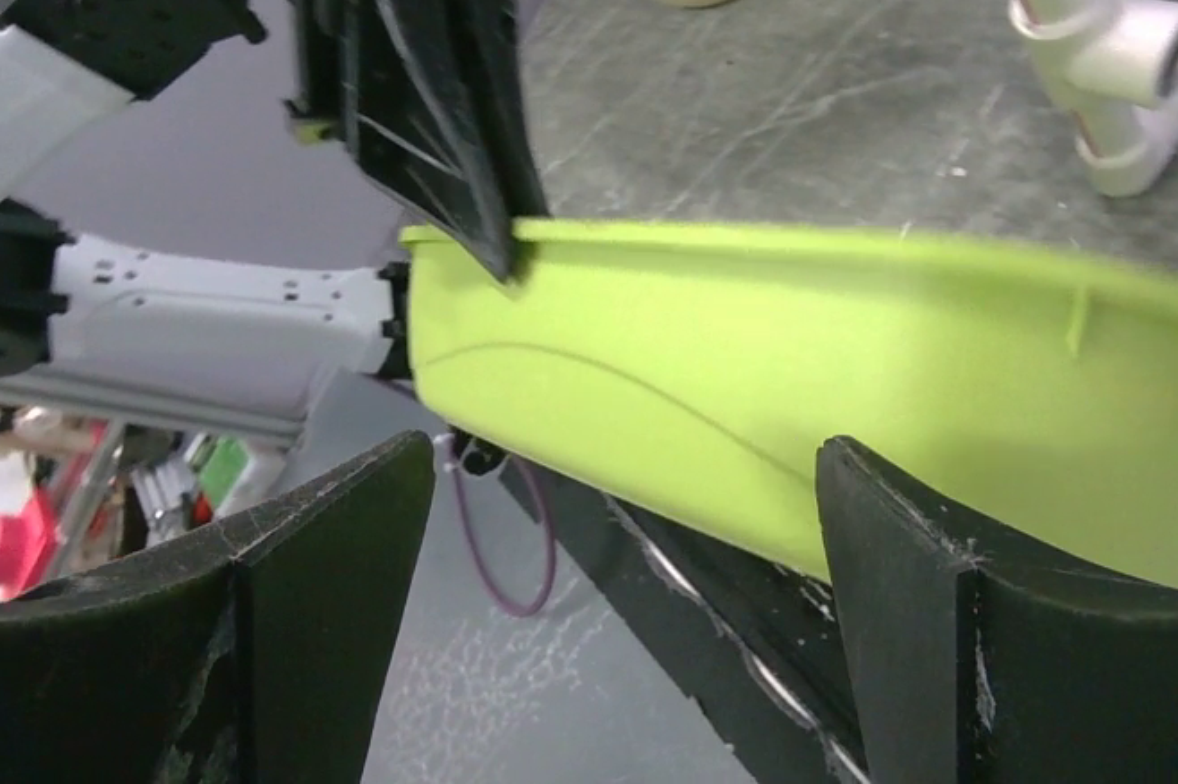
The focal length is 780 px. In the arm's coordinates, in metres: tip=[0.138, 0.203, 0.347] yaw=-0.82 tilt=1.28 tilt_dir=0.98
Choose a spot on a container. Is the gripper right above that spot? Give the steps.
Container: pixel (1112, 407)
Going straight down, the gripper lands at: (774, 485)
Gap right in the picture ≈ 0.075 m
Gap up in the picture ≈ 0.008 m
Picture right, in the arm's axes = (cos(yaw), sin(yaw)) = (cos(-0.82), sin(-0.82)) = (0.682, -0.731)
Picture up, in the arm's axes = (-sin(yaw), cos(yaw)) = (0.731, 0.682)
Move = gap right × picture right + gap up × picture up = 0.075 × (0.682, -0.731) + 0.008 × (0.731, 0.682) = (0.057, -0.049) m
Target = tip + move = (0.138, 0.203) + (0.057, -0.049) = (0.195, 0.154) m
Distance to move = √(0.057² + (-0.049)²) = 0.075 m
Lined up (within 0.02 m)? 0.075 ≥ 0.02, so no
